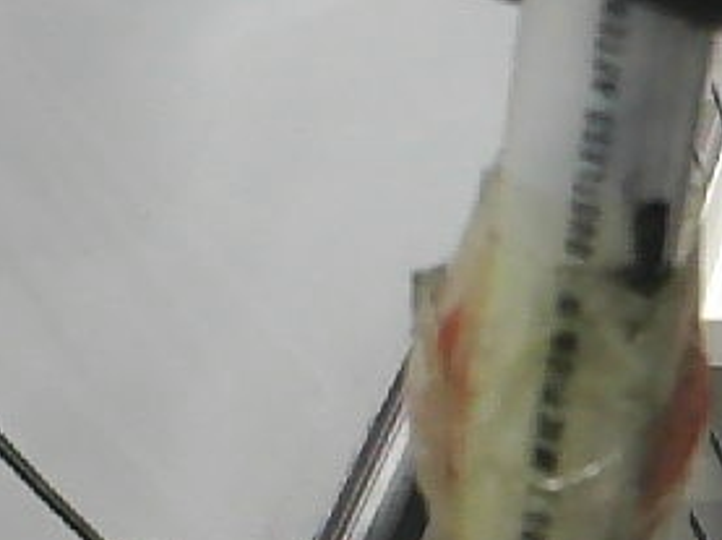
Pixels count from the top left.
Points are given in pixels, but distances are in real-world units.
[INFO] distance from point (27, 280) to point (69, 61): 0.042 m
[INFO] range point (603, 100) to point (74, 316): 0.164 m
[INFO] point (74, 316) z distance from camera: 0.237 m
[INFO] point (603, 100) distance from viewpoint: 0.091 m
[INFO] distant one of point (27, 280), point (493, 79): Point (493, 79)
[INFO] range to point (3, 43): 0.229 m
